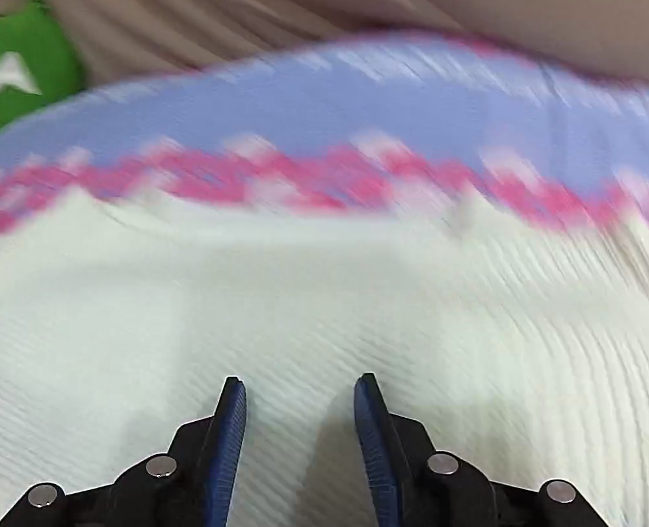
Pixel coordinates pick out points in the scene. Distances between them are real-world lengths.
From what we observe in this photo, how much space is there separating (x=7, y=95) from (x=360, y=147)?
2.206ft

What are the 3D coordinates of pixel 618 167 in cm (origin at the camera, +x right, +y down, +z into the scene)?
(19.7, -6.7, 21.3)

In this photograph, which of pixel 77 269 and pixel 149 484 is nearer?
pixel 149 484

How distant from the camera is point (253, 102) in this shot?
1.129ft

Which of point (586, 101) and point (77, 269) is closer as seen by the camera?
point (77, 269)

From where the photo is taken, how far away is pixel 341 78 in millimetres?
346

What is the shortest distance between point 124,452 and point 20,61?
2.437 feet

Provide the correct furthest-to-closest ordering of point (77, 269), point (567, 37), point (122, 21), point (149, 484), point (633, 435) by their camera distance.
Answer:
point (122, 21) > point (567, 37) > point (77, 269) > point (633, 435) > point (149, 484)

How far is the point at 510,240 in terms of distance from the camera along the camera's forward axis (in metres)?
0.175

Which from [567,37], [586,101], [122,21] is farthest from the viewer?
[122,21]

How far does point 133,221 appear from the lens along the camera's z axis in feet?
0.678

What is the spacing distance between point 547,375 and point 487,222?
0.086m

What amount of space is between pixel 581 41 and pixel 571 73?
50 mm

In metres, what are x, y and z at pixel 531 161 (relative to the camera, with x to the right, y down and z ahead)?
(0.131, -0.066, 0.227)

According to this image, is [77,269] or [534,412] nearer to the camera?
[534,412]

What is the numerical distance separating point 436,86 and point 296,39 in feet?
0.918

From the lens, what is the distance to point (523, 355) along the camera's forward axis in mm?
133

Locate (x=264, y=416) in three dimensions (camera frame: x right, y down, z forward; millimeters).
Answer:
(-20, 51, 128)

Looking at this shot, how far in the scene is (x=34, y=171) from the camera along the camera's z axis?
35.2cm

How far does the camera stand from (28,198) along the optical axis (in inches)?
12.55

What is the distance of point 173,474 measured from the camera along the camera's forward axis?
2.82 inches

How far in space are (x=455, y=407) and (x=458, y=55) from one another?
0.362 metres

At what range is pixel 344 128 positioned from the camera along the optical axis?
0.982 feet
